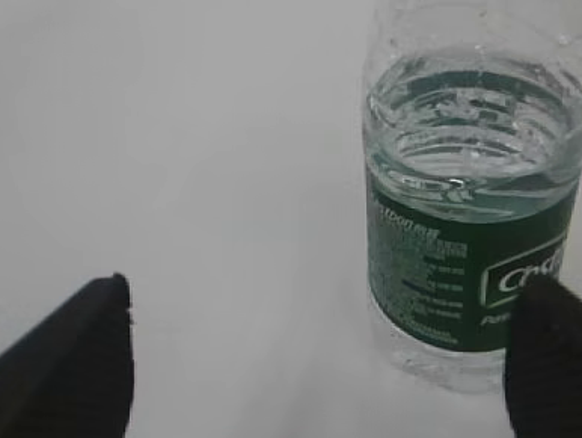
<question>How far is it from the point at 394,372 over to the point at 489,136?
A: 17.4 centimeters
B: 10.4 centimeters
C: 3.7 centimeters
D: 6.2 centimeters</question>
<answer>B</answer>
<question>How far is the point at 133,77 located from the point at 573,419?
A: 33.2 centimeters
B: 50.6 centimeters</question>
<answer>A</answer>
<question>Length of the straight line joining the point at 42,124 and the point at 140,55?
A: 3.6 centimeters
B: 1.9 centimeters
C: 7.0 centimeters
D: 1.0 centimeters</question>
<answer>C</answer>
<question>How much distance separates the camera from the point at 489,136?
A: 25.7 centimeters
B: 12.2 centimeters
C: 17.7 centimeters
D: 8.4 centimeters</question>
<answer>C</answer>
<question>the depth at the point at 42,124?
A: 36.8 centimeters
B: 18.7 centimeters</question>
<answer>A</answer>
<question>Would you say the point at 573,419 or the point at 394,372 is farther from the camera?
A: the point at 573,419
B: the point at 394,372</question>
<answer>B</answer>
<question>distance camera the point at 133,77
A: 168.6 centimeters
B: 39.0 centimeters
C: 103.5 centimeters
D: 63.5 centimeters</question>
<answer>B</answer>
